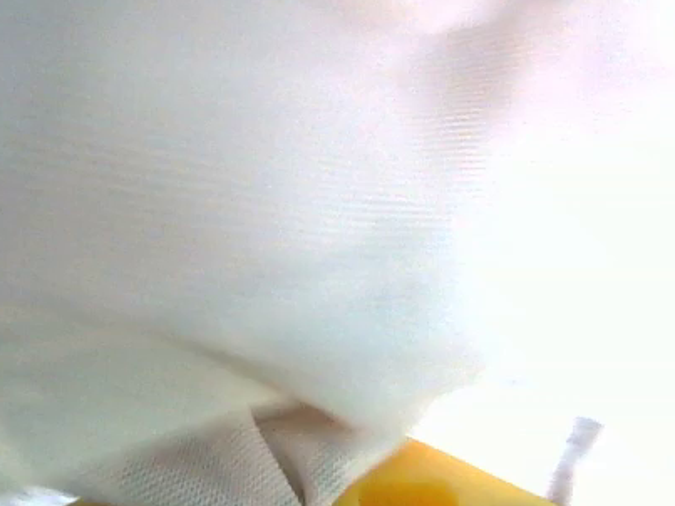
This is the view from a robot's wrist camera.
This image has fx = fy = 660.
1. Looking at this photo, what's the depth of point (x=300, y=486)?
71 mm
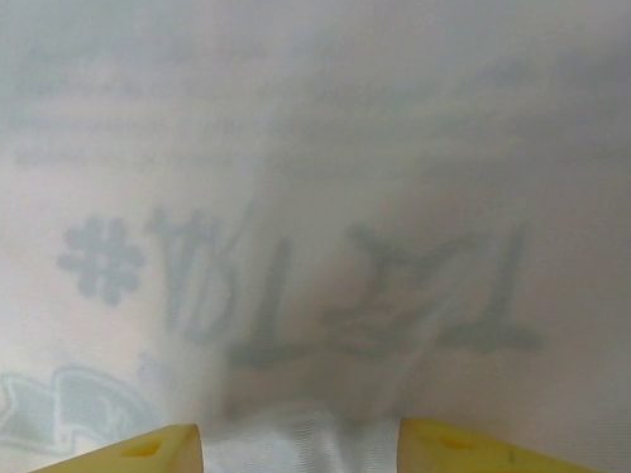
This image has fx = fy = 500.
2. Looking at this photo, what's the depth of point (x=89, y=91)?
112 mm
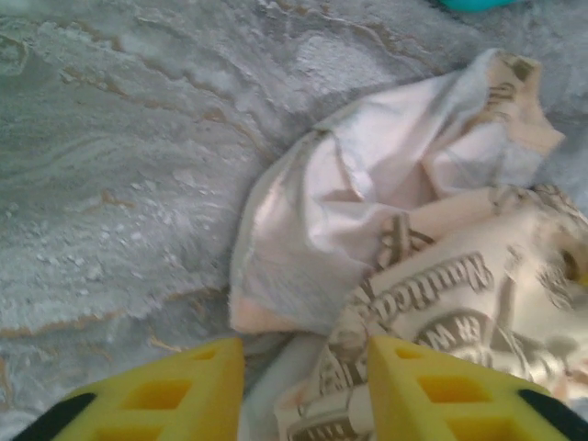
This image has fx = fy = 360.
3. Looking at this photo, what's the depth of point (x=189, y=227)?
172 mm
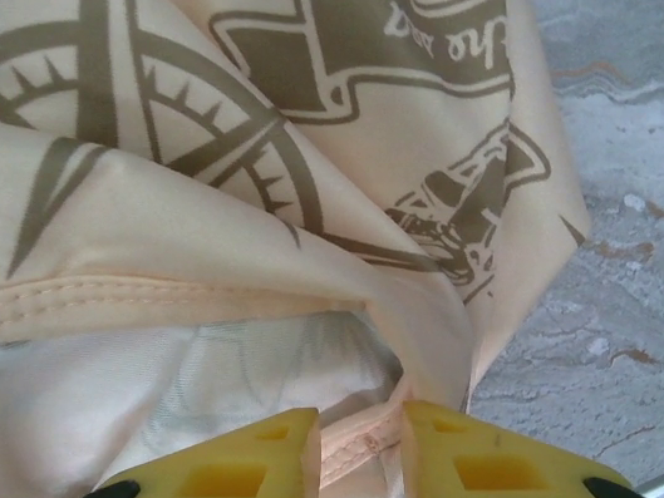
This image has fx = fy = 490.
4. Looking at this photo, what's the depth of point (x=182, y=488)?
68 mm
